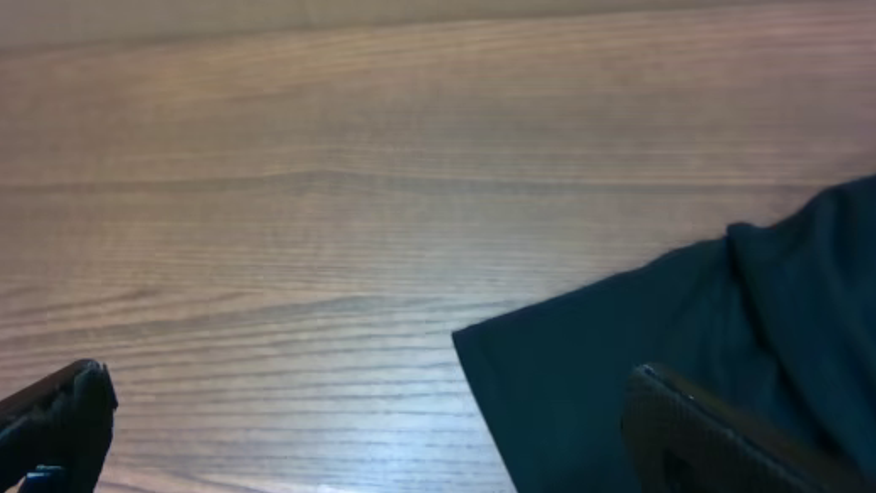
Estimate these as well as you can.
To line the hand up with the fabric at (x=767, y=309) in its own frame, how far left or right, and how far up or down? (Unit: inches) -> 8.8 in to the right and 4.6 in down
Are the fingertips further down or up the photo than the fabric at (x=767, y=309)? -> down
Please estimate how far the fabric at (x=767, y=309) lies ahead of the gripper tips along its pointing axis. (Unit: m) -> 0.179 m
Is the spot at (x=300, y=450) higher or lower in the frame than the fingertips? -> lower
